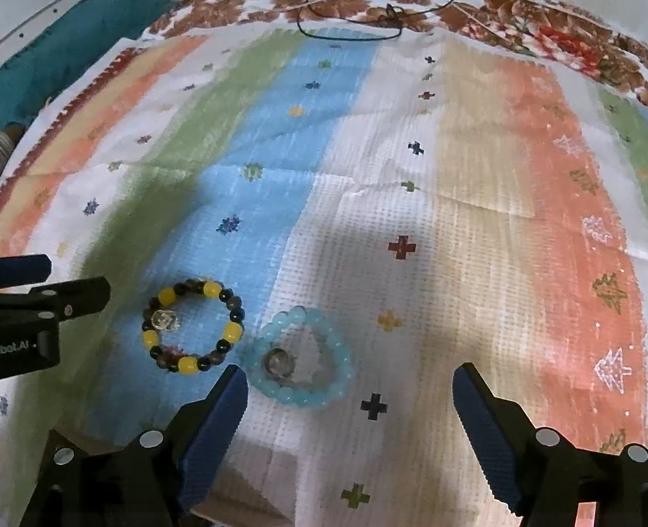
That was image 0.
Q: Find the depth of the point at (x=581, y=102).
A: About 0.369 m.
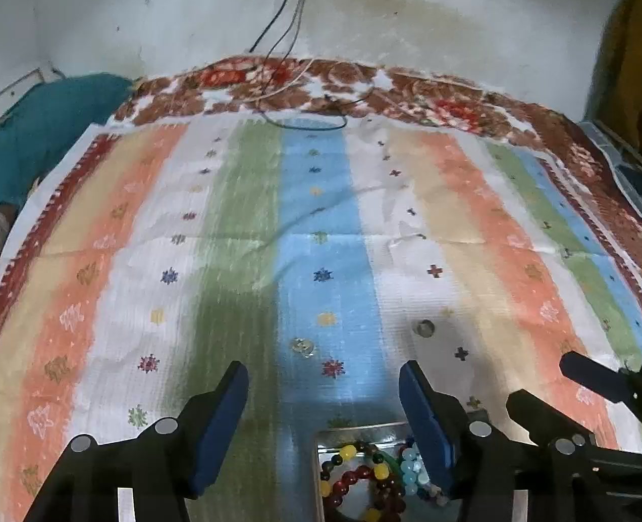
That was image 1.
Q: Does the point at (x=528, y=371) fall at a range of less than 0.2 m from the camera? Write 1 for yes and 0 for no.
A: 0
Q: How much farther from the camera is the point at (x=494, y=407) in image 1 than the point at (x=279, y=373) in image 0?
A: 0.056 m.
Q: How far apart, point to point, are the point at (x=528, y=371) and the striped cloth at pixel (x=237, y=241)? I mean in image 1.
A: About 0.396 m.
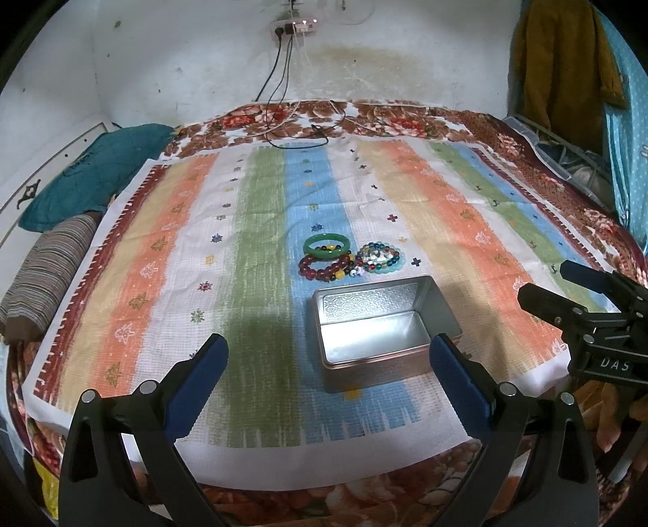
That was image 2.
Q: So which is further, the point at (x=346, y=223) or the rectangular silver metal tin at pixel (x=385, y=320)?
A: The point at (x=346, y=223).
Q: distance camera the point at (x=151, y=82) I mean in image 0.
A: About 0.456 m.
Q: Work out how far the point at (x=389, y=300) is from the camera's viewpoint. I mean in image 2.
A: About 0.295 m.
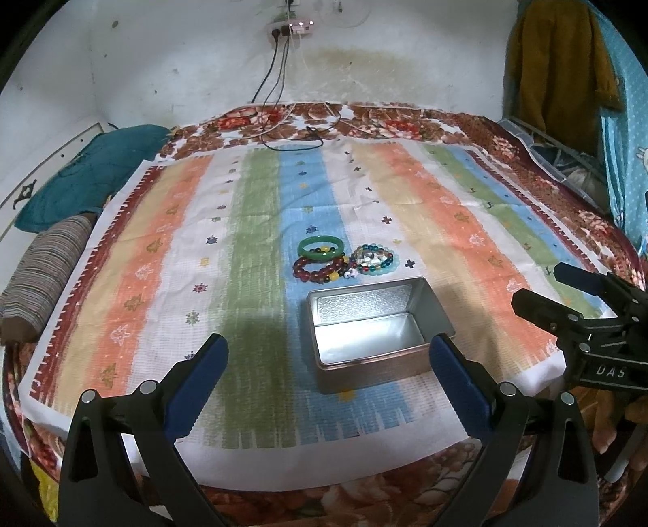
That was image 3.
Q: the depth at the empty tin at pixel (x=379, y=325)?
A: About 0.308 m.
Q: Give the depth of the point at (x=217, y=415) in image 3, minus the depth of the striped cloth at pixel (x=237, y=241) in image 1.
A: -0.177 m.
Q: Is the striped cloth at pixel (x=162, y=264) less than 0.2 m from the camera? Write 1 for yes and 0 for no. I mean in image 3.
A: 0
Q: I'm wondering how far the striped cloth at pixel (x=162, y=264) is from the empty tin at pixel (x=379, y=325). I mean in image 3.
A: About 0.372 m.
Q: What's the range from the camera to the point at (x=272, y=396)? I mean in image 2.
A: About 0.234 m.
